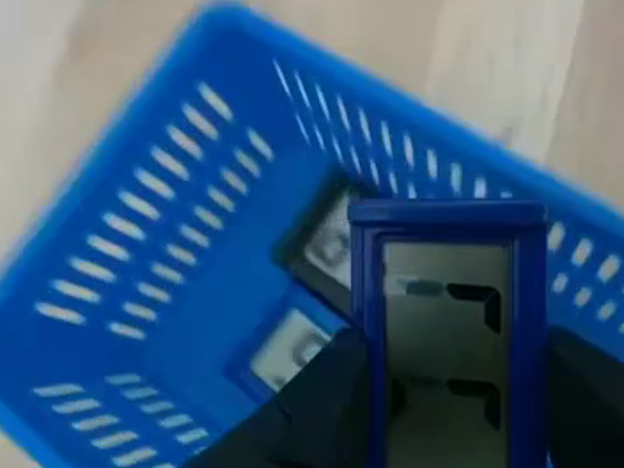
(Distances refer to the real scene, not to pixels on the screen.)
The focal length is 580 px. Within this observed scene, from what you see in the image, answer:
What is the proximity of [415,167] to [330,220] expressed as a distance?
0.04 meters

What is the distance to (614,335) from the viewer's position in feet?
0.50

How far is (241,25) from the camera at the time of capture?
162 mm

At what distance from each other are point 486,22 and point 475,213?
15.5 centimetres

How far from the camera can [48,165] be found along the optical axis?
0.25 m

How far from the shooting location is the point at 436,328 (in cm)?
9.4

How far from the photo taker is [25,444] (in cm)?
15.1

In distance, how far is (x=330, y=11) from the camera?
23.9 cm

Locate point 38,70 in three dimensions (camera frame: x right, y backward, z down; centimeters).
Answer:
(-11.7, -27.0, -7.1)

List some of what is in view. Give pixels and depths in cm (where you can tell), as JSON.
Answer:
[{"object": "basket", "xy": [160, 259]}, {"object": "blue-framed block", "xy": [442, 373], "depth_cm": 9.3}]

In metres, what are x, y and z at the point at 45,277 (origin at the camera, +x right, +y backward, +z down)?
(-0.073, -0.171, 0.012)

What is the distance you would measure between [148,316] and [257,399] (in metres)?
0.05

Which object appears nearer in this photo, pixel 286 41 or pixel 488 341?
pixel 488 341

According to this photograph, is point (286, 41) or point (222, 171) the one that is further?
point (222, 171)

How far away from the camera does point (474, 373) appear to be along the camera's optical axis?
0.09 meters

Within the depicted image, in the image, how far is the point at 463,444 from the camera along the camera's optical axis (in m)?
0.09

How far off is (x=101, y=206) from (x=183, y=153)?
2.8 cm

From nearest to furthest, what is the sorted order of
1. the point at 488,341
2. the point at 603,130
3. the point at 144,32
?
the point at 488,341 → the point at 603,130 → the point at 144,32
